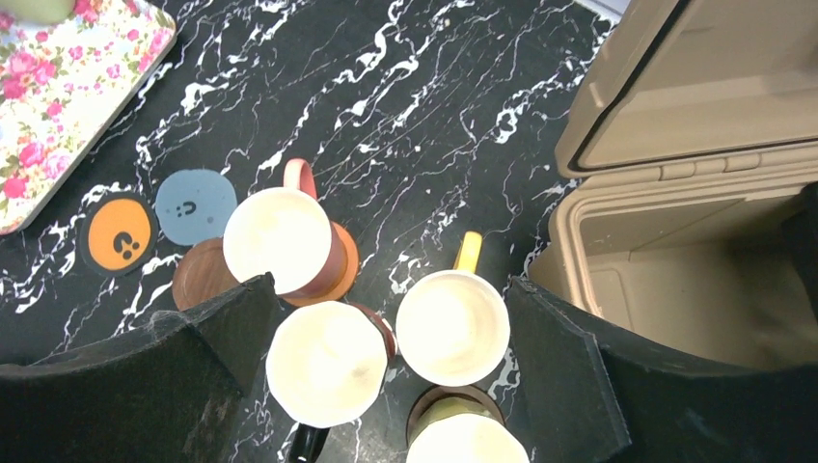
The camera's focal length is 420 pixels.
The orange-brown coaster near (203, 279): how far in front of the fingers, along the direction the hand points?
The along-axis distance from the fingertips to the orange-brown coaster near (203, 279) works out to 15.3 cm.
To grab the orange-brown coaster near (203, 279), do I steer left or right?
To bring the tool in line with the orange-brown coaster near (203, 279), nudge it left.
